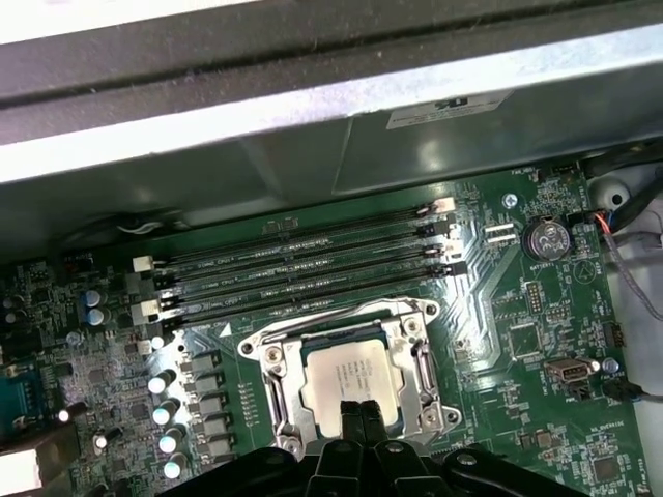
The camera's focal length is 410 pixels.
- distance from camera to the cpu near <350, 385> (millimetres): 197
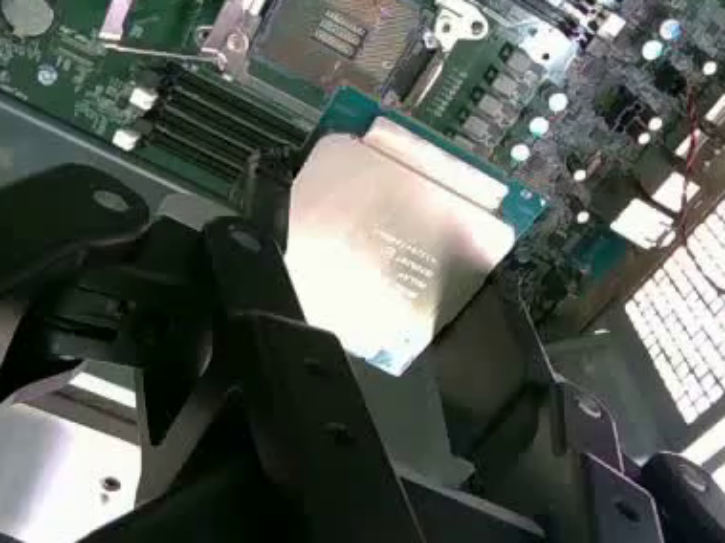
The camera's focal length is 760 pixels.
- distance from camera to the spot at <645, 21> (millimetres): 309
